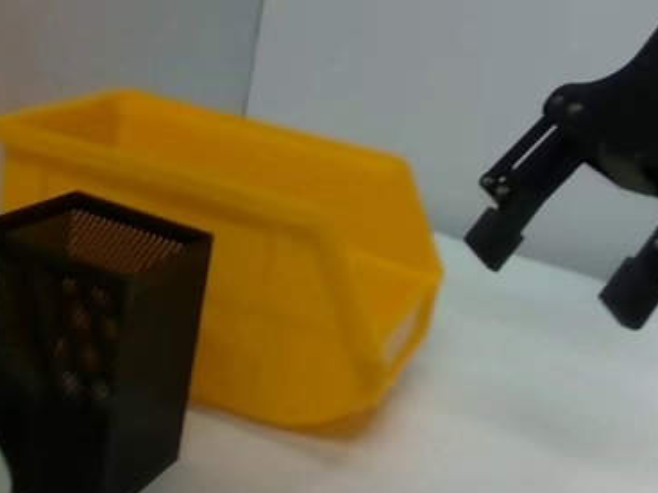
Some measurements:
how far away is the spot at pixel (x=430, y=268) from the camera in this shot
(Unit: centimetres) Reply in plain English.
The estimated depth of the spot at pixel (x=430, y=268) from the camera is 61.1 centimetres.

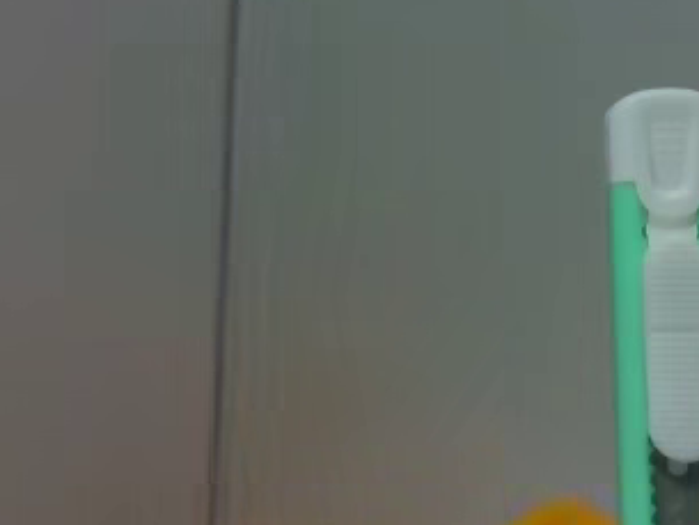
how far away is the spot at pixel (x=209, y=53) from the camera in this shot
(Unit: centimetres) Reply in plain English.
The estimated depth of the spot at pixel (x=209, y=53) from the camera is 36.2 centimetres.

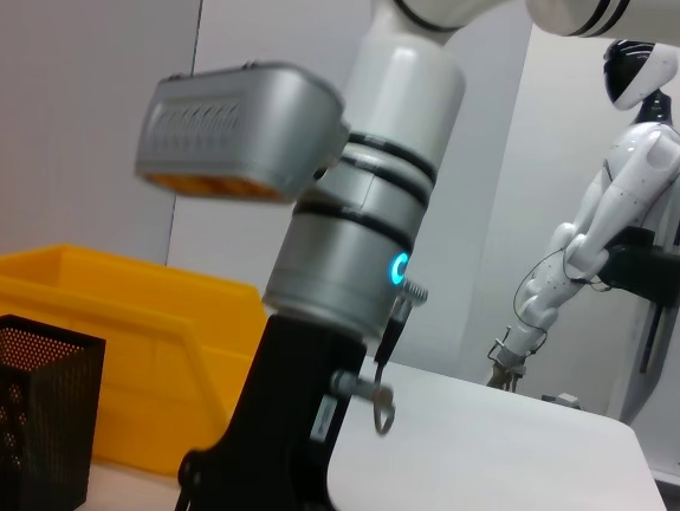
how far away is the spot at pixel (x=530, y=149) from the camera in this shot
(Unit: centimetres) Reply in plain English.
The estimated depth of the spot at pixel (x=530, y=149) from the camera is 249.9 centimetres.

